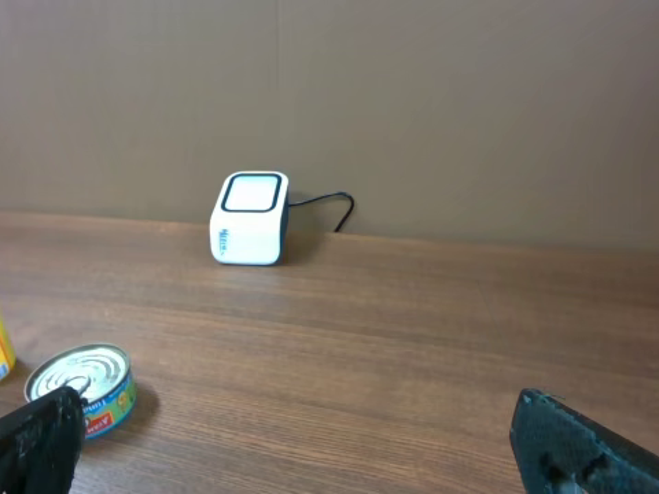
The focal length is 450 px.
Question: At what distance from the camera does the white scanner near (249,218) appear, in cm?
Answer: Approximately 54.7 centimeters.

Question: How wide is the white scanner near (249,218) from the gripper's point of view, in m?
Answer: That'd be about 0.096 meters.

